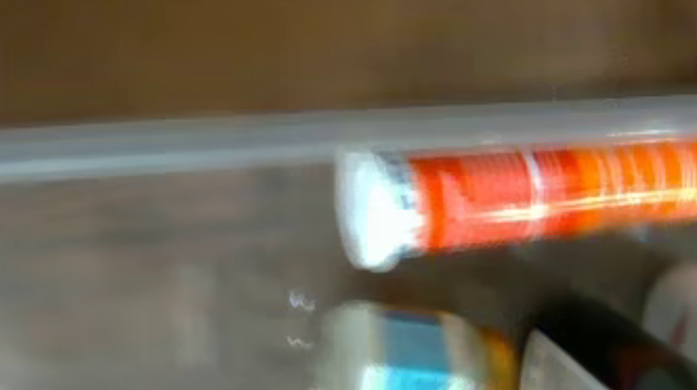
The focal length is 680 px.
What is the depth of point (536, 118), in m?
0.217
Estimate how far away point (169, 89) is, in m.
0.198
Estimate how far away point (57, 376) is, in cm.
21.9
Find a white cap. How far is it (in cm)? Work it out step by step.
Position in the image: (376, 204)
Edge pixels: (378, 154), (378, 269)
Apparent span = 269 - 154 = 115 px
Physical span ≈ 3.2 cm
Distance from the camera = focal length · physical span / apparent span = 680 · 3.2 / 115 = 18.9 cm
